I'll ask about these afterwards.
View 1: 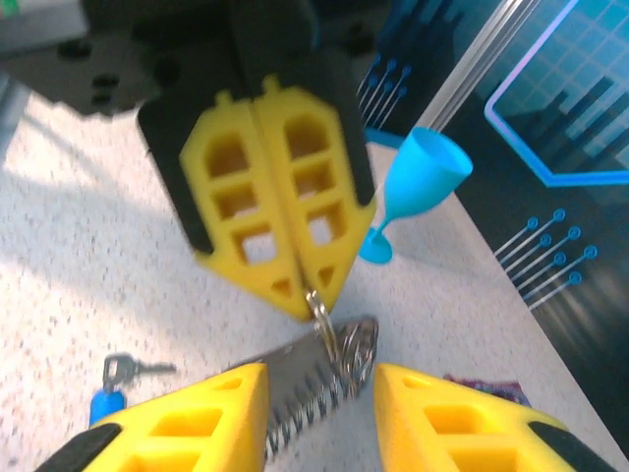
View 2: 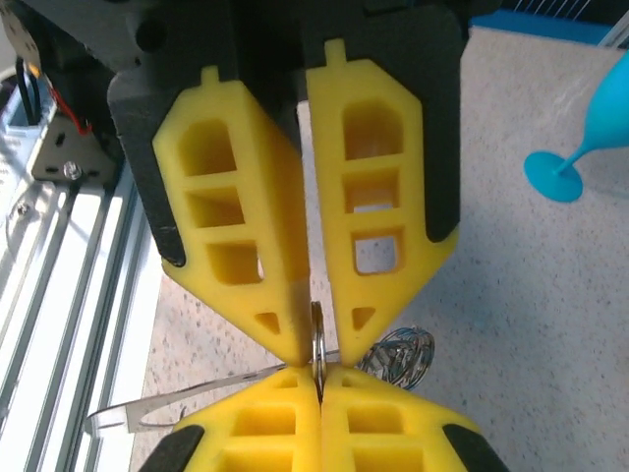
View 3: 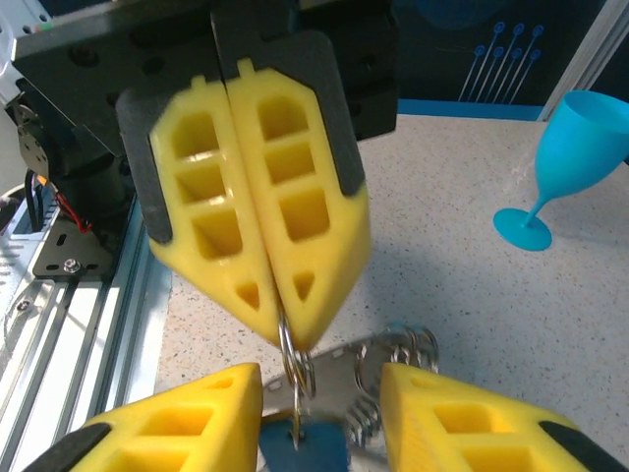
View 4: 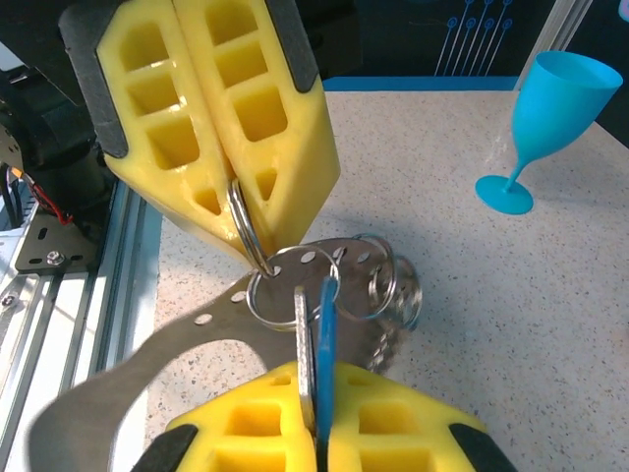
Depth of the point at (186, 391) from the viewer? 29.7 centimetres
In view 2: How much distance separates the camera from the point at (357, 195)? 7.9 centimetres
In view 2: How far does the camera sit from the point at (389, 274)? 7.8 centimetres
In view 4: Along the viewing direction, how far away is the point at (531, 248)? 43.9 centimetres
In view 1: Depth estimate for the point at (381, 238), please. 55.5 centimetres
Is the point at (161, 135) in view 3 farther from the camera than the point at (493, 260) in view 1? No
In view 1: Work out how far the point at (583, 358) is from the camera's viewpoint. 53.7 centimetres
